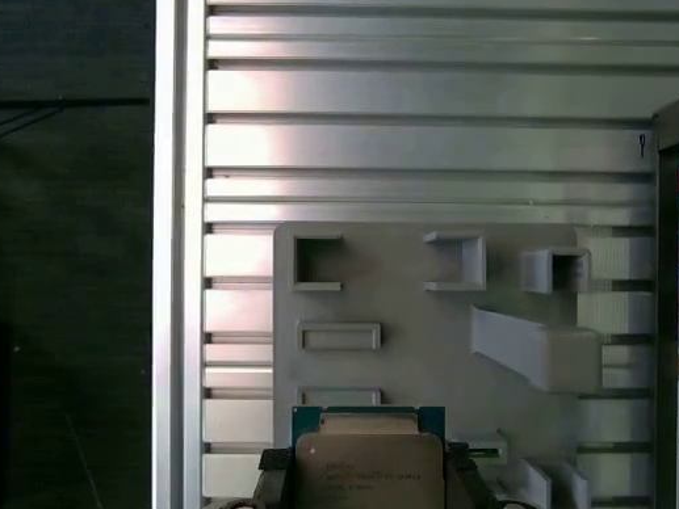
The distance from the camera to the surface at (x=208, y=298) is 38 centimeters.
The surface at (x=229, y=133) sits 38 centimeters from the camera.
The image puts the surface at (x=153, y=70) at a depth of 124 centimeters.
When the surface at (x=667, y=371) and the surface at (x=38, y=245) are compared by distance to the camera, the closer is the surface at (x=667, y=371).
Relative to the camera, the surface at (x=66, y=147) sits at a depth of 123 centimeters.
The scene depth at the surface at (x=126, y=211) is 123 centimeters.
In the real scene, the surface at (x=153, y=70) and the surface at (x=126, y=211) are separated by 35 centimeters, point to point.
